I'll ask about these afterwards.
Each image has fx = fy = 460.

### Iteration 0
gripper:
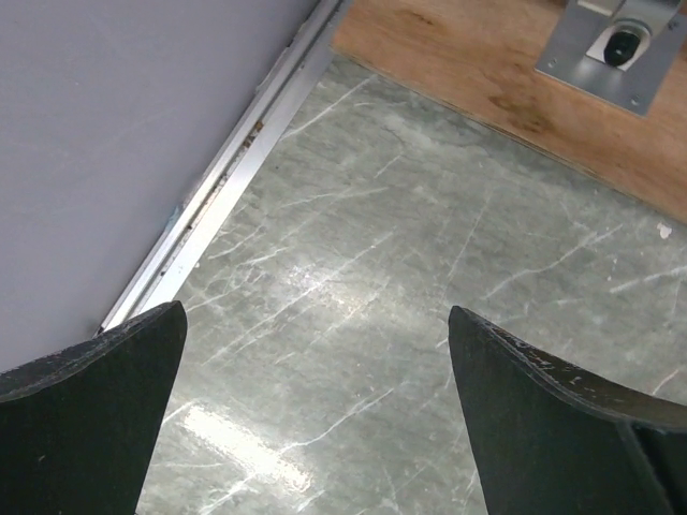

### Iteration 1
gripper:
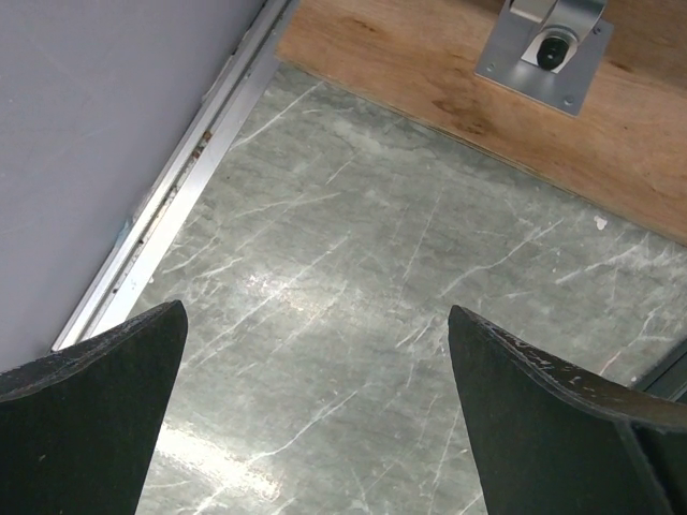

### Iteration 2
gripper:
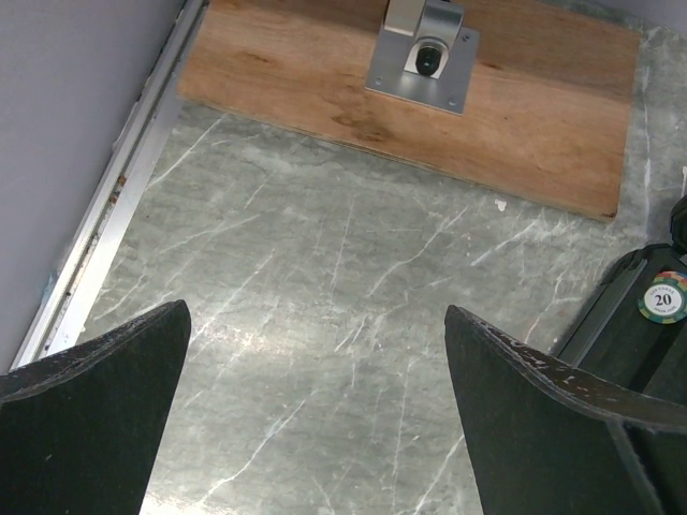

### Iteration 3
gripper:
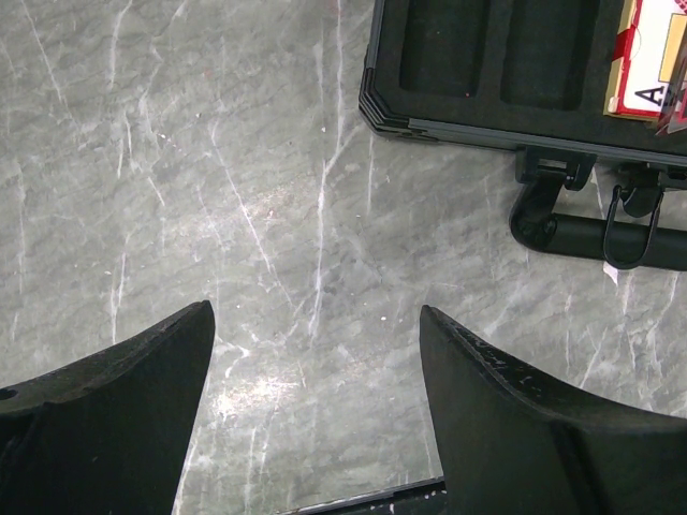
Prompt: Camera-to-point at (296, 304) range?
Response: 303 mm

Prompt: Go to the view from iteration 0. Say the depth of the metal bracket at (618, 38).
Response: 359 mm

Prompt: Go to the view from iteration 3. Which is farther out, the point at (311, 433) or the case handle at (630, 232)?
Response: The point at (311, 433)

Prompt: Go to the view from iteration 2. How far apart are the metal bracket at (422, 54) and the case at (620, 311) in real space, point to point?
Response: 279 mm

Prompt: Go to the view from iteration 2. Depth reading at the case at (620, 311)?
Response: 384 mm

